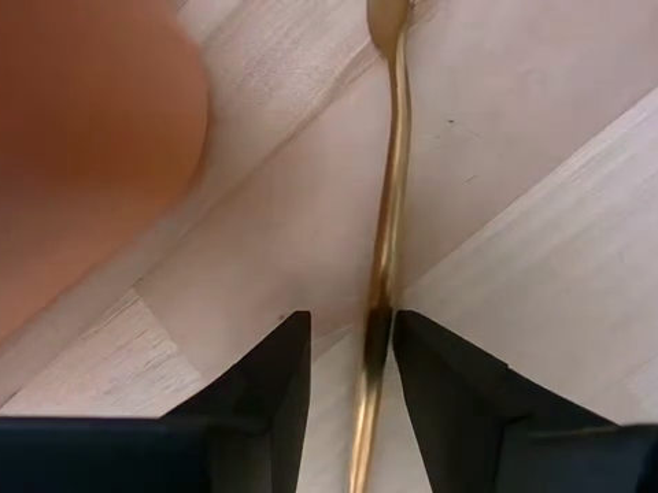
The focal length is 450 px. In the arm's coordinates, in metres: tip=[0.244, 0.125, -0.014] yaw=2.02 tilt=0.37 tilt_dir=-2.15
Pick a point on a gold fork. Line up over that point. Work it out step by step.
Gold fork: at (387, 206)
Spot straight below the gripper: (353, 328)
Offset right in the picture ≈ 0.008 m
Offset up in the picture ≈ 0.031 m
Picture right, in the arm's axes = (cos(yaw), sin(yaw)) = (cos(2.02), sin(2.02)) = (-0.434, 0.901)
Picture up, in the arm's axes = (-sin(yaw), cos(yaw)) = (-0.901, -0.434)
Move = offset right × picture right + offset up × picture up = 0.008 × (-0.434, 0.901) + 0.031 × (-0.901, -0.434) = (-0.031, -0.006) m
New position = tip + move = (0.244, 0.125) + (-0.031, -0.006) = (0.213, 0.119) m
Distance to move = √((-0.031)² + (-0.006)²) = 0.032 m
Lined up before moving (within 0.02 m)? 0.032 ≥ 0.02, so no
